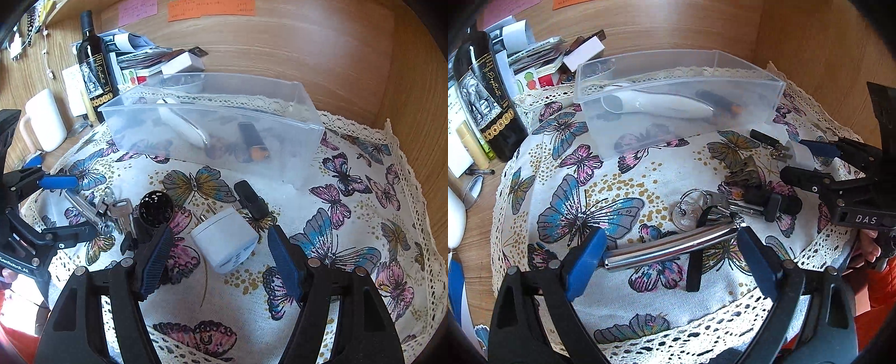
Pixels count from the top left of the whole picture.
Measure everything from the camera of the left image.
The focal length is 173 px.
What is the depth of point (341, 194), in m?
0.164
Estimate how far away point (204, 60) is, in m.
0.332
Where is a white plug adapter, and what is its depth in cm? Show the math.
Location: (226, 243)
Edges: (203, 256), (247, 222)
Apparent span = √((247 - 203)² + (256 - 222)²) = 56 px
Actual span ≈ 3.5 cm
Depth = focal length · actual span / apparent span = 173 · 3.5 / 56 = 10.8 cm
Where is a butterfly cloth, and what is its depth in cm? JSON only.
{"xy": [350, 224], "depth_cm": 13.8}
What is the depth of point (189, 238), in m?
0.139
